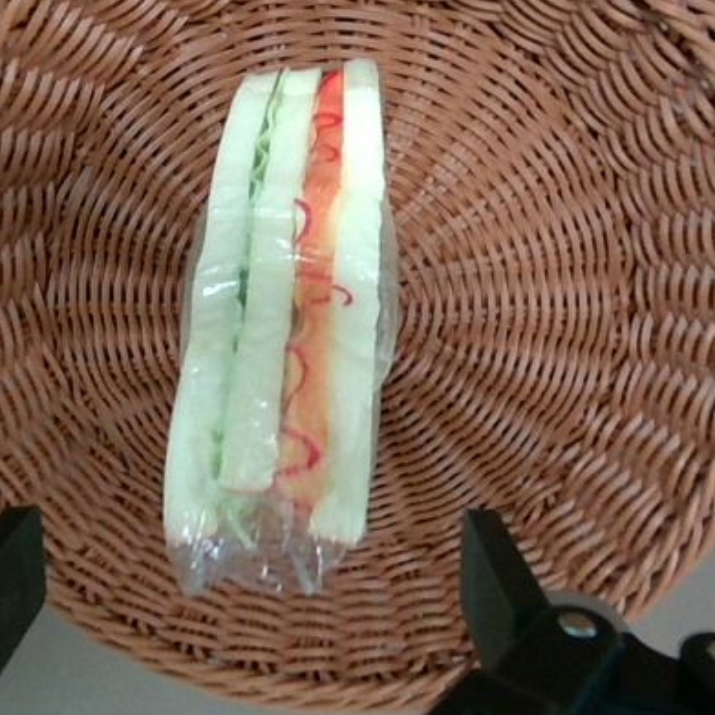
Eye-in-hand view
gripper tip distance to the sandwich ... 5 centimeters.
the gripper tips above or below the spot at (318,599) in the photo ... Above.
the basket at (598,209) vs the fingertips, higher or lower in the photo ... Higher.
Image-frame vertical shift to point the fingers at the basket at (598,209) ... Up.
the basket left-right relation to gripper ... Right.
